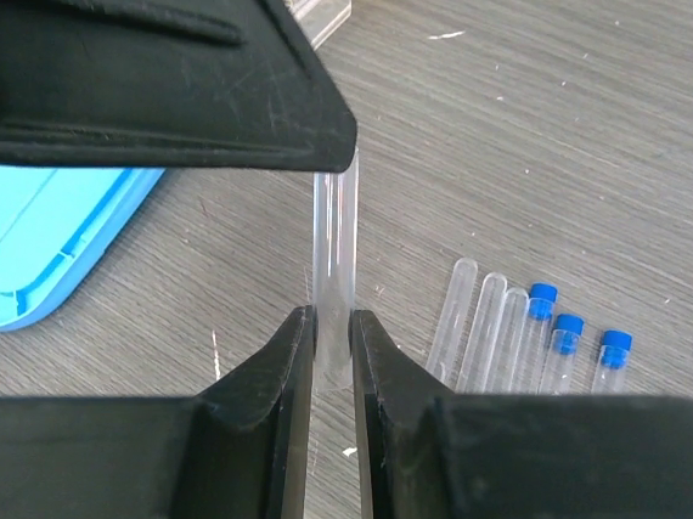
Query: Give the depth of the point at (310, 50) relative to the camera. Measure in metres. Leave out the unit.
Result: 0.095
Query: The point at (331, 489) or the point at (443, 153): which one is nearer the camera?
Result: point at (331, 489)
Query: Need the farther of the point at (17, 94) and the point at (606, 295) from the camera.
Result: point at (606, 295)
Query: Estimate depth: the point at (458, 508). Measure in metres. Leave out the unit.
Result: 0.034
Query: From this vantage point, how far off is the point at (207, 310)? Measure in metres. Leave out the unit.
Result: 0.268
